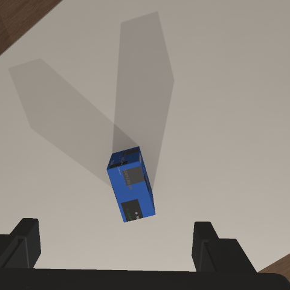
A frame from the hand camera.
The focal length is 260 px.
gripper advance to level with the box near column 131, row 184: 17.7 centimeters
